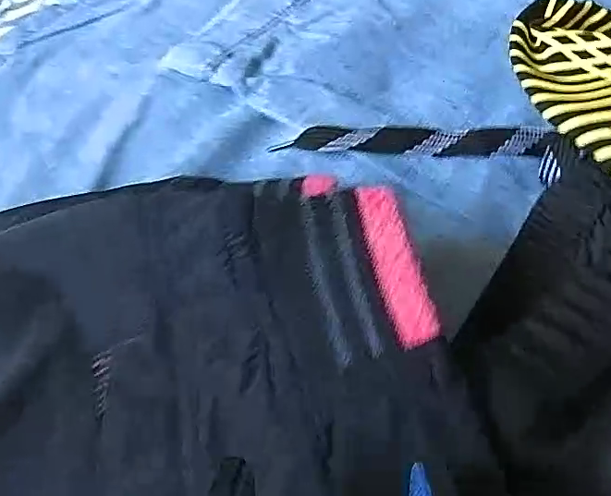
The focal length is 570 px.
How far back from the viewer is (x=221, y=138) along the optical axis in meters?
0.222

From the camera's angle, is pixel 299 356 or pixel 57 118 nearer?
pixel 299 356

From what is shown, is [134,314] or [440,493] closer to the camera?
[440,493]

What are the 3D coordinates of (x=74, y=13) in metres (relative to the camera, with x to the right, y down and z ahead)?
(-0.133, -0.139, 0.296)

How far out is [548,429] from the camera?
12.6 centimetres

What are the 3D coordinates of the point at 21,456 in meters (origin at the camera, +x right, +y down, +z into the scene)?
(-0.090, 0.062, 0.155)

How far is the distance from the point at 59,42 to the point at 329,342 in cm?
24.5

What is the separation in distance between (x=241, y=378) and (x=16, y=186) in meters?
0.164

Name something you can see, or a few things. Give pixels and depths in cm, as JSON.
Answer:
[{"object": "pink label", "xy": [402, 268], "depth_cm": 14.5}, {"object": "black pants", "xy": [4, 408], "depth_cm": 16.3}]

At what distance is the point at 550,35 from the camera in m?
0.193

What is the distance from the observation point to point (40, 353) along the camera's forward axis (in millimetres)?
169

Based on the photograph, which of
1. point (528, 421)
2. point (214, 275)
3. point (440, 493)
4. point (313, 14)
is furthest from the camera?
point (313, 14)

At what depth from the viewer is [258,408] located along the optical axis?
0.454ft

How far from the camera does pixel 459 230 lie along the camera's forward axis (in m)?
0.187

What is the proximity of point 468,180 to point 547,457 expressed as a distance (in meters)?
0.104

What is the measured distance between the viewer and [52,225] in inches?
7.34

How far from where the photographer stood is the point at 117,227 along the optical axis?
0.582ft

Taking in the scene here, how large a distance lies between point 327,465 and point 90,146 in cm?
17.8
